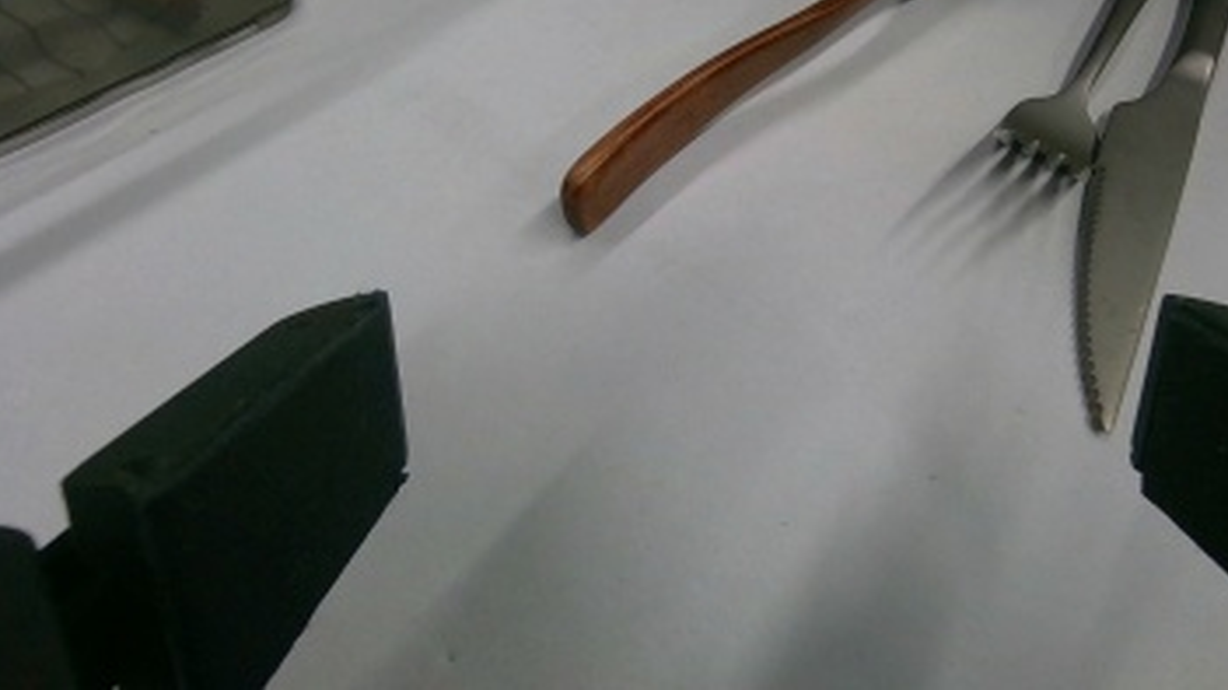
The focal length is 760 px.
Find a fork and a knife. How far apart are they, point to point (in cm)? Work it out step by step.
Fork: at (1047, 127), depth ≈ 18.7 cm
Knife: at (1135, 187), depth ≈ 17.7 cm
Offset across the image ≈ 2.3 cm
Depth offset = 18.7 − 17.7 = 1.0 cm
Straight-line distance = √(offset across the image² + depth offset²) = √(2.3² + 1.0²) = 2.5 cm
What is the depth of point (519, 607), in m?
0.112
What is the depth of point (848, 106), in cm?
18.8
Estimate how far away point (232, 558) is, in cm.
6.1
